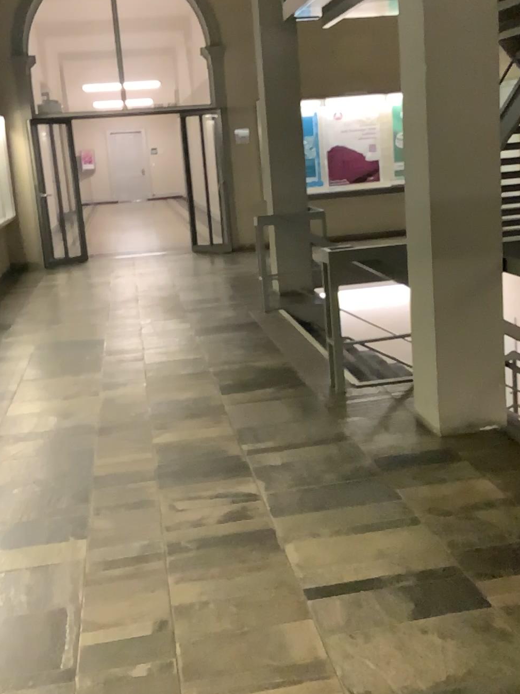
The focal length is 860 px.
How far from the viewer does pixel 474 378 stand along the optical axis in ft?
14.3

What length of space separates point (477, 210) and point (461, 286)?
391 mm

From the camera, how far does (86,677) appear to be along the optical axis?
2.61m

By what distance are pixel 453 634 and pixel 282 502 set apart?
1.20 metres

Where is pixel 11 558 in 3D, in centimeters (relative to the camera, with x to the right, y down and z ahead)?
(-97, 82, 341)

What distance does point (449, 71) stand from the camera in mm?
4041

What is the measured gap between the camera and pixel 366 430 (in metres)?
4.47

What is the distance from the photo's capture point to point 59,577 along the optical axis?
3219 mm

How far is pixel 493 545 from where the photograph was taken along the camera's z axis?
3.20 meters

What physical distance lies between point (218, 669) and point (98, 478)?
1.72m

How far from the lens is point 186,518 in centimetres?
365

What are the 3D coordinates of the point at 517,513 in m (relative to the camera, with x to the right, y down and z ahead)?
(1.03, 0.66, 3.45)

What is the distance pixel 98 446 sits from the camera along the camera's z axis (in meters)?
4.59

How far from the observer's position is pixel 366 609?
2.84 metres

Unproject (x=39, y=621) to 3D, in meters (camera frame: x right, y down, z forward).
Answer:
(-0.74, 0.91, 2.93)
